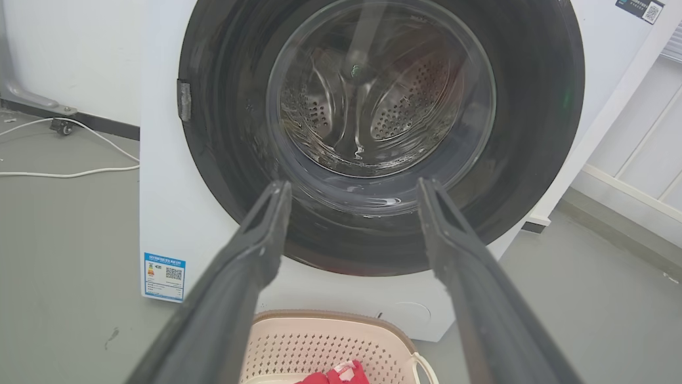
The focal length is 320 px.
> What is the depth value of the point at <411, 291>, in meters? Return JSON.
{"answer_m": 0.631}
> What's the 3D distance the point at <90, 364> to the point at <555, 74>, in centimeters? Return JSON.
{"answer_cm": 80.9}
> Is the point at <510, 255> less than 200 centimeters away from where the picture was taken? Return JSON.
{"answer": true}
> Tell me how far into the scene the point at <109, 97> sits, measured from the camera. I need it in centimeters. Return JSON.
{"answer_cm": 102.2}
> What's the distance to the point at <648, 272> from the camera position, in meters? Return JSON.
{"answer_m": 1.318}
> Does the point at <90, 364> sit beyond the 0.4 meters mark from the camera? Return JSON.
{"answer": true}
